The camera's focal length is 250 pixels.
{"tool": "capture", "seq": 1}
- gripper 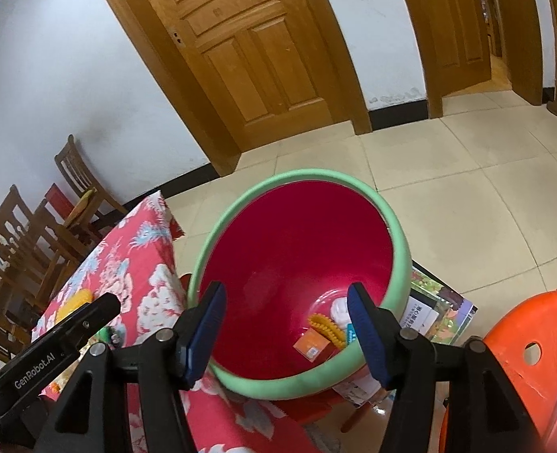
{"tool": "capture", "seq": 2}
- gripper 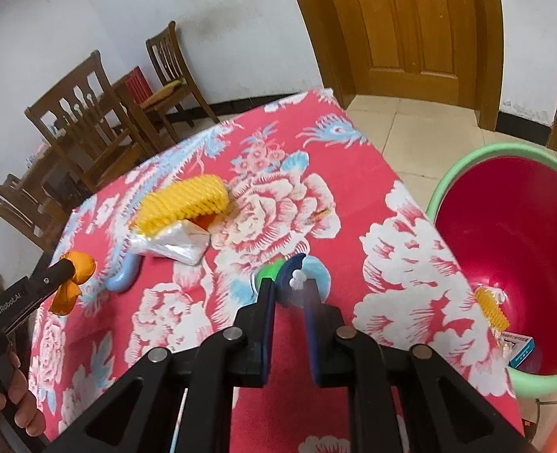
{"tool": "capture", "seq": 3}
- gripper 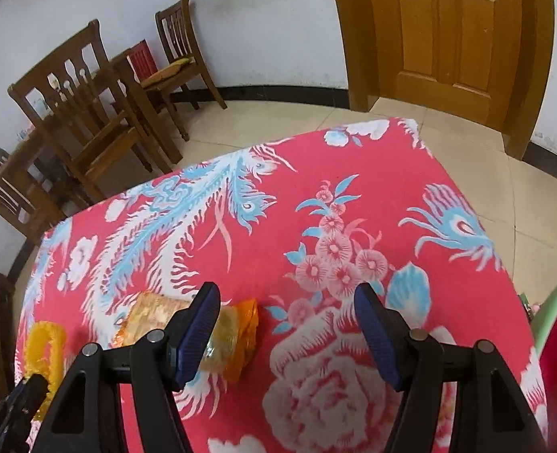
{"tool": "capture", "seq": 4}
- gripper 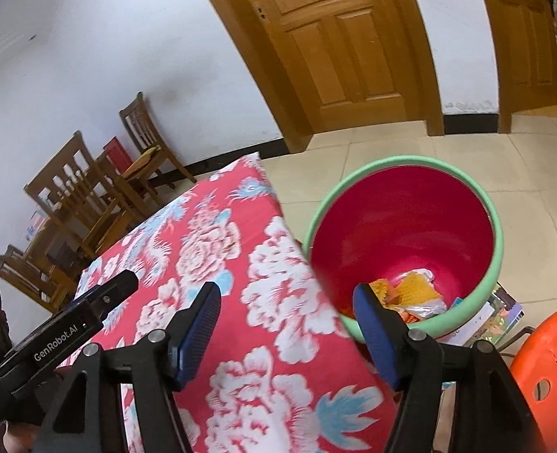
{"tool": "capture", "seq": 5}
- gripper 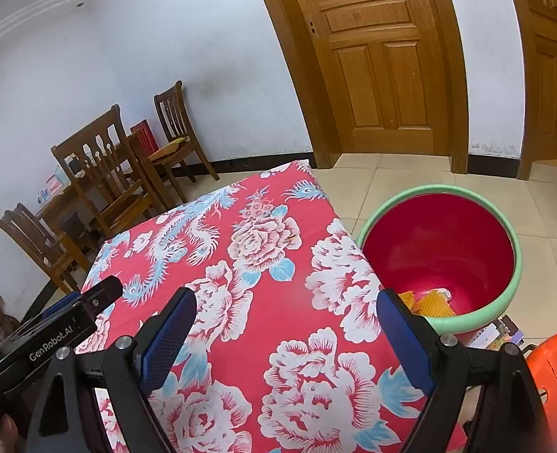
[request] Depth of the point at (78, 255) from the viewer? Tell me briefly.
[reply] Maybe 1.043 m.
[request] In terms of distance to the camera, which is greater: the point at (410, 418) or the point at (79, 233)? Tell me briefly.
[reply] The point at (79, 233), by depth.
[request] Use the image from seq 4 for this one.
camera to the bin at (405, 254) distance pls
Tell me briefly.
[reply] About 0.405 m.
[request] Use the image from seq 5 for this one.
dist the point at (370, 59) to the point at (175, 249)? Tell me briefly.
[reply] My estimate is 1.453 m.
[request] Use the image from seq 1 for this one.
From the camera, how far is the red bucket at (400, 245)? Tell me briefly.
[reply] The depth is 0.178 m.
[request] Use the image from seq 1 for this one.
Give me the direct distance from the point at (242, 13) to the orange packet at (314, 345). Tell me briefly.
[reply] roughly 1.479 m
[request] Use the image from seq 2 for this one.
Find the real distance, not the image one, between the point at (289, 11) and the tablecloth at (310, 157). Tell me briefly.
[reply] It's about 1.259 m.
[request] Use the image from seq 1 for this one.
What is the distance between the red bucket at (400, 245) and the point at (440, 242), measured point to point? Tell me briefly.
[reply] Somewhere around 0.668 m.
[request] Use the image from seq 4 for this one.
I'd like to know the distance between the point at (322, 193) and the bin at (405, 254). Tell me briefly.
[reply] Around 0.829 m.
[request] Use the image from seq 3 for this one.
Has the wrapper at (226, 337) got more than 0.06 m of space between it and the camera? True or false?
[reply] true
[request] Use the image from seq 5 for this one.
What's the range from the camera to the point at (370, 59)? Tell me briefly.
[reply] Approximately 1.140 m.
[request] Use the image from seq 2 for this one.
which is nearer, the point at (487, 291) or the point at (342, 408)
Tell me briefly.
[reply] The point at (342, 408), it seems.
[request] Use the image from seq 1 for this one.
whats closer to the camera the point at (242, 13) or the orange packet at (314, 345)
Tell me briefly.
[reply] That would be the orange packet at (314, 345).
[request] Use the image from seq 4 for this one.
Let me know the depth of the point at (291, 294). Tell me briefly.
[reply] 0.228 m or so.
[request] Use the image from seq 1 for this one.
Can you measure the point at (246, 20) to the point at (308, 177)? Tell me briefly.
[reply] Roughly 1.281 m in a straight line.
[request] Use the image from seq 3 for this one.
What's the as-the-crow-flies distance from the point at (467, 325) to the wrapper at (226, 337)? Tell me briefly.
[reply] 0.135 m or so.
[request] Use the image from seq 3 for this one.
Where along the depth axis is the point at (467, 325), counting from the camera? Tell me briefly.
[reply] Close to 0.102 m.
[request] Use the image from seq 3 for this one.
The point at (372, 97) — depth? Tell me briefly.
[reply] It's about 1.162 m away.
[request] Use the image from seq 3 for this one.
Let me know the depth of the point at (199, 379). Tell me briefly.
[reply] Maybe 0.124 m.
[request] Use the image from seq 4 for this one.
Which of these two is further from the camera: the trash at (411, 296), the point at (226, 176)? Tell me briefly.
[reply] The more distant is the point at (226, 176).
